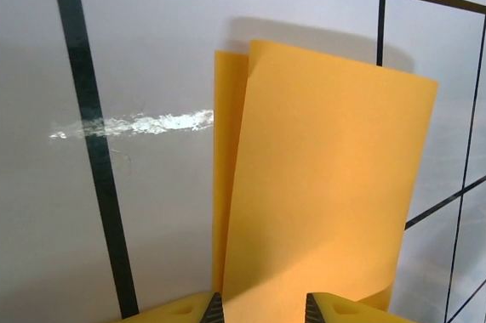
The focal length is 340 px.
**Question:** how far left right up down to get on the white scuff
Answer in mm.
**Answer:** left by 28 millimeters, up by 52 millimeters

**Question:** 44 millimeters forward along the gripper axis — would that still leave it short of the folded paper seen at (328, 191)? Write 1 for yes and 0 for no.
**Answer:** 0

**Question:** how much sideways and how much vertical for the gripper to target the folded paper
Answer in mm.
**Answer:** right by 22 millimeters, up by 20 millimeters

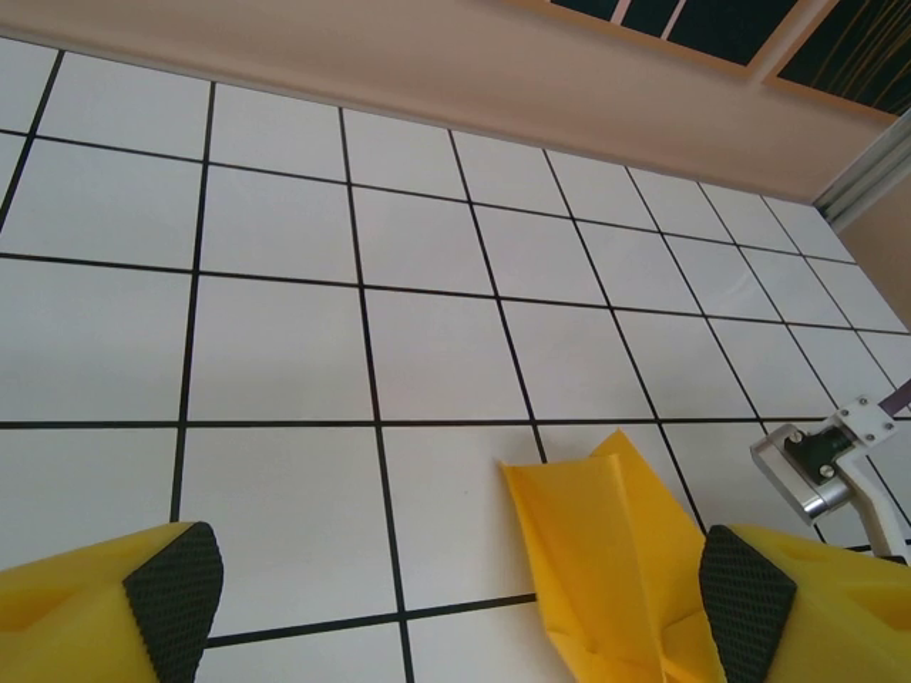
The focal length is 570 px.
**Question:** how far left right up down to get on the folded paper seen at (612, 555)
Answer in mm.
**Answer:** right by 71 millimeters, down by 128 millimeters

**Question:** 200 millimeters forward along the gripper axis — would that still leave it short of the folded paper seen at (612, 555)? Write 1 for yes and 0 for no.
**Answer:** 0

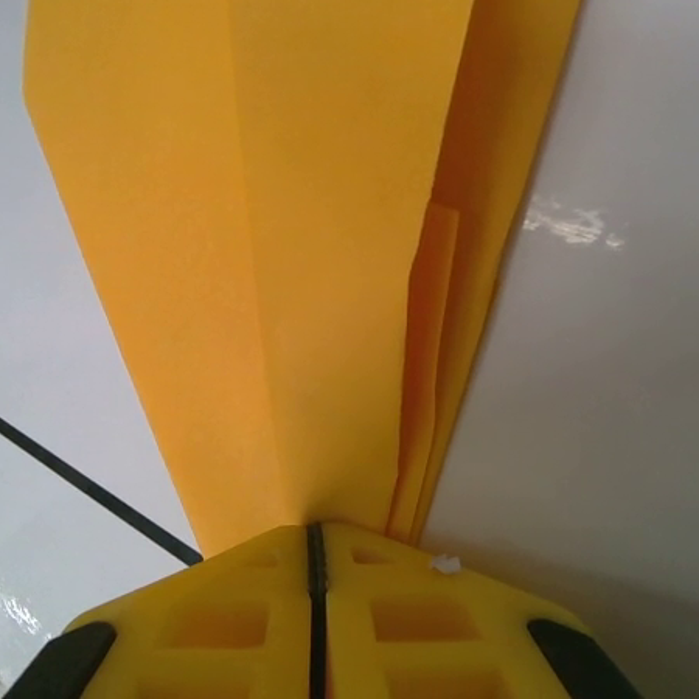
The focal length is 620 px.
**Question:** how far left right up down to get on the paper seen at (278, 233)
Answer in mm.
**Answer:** left by 6 millimeters, up by 46 millimeters

